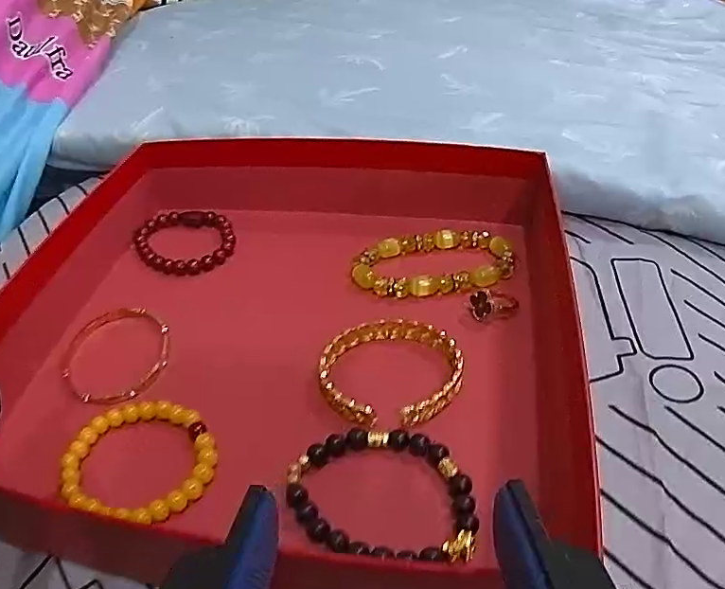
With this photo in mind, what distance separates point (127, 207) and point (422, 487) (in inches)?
9.43

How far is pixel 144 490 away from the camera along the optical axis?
201mm

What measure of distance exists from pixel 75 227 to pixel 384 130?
192mm

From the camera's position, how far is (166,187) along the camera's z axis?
13.80 inches

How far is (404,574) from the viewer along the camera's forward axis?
12.7 centimetres

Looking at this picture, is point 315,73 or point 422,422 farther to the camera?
point 315,73

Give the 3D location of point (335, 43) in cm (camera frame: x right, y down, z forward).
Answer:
(-2.7, -23.8, 52.0)

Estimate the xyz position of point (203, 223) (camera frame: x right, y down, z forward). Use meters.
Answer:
(-0.096, -0.043, 0.343)

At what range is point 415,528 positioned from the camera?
185 millimetres

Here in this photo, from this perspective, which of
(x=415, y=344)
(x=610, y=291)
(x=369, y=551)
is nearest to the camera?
(x=369, y=551)

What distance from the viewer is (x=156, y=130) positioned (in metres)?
0.384

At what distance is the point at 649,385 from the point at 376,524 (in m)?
0.134

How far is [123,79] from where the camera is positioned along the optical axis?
0.476 meters

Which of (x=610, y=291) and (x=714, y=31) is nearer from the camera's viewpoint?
(x=610, y=291)

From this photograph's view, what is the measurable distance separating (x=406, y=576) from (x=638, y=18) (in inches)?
30.53

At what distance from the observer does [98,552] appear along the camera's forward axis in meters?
0.159

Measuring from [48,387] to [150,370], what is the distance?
0.052m

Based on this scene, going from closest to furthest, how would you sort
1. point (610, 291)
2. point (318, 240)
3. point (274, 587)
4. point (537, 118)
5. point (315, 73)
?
point (274, 587)
point (610, 291)
point (318, 240)
point (537, 118)
point (315, 73)

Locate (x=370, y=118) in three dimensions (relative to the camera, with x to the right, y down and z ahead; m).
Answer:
(0.005, -0.116, 0.374)

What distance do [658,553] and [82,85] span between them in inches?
21.03

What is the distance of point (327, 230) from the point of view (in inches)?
13.06

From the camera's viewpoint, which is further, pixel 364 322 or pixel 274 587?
pixel 364 322

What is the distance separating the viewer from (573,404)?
0.582 ft
